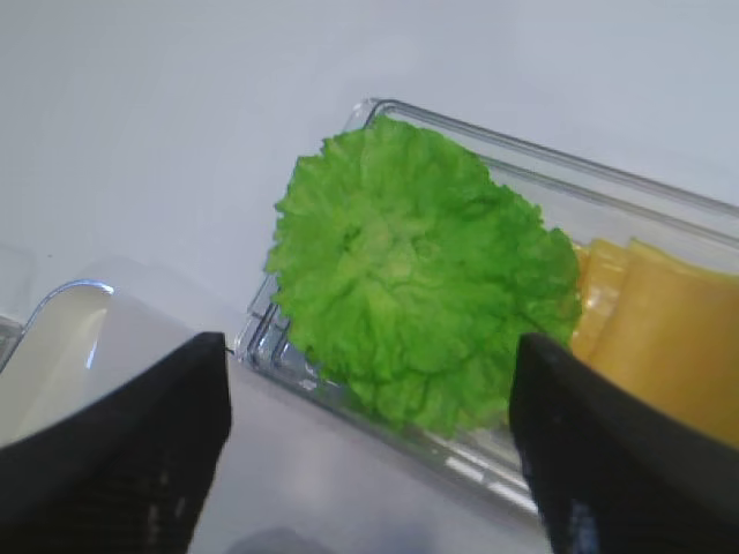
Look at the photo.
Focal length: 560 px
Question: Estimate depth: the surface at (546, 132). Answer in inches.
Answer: About 12 in from the camera.

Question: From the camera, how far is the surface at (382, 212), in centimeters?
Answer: Roughly 25 cm from the viewpoint.

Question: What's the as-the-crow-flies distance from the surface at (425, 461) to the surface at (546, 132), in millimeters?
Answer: Around 180 mm, point to point.

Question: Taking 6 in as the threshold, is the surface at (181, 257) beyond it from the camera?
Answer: Yes

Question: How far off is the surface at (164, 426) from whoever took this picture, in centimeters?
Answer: About 9 cm from the camera.

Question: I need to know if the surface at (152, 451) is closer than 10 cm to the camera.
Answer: Yes

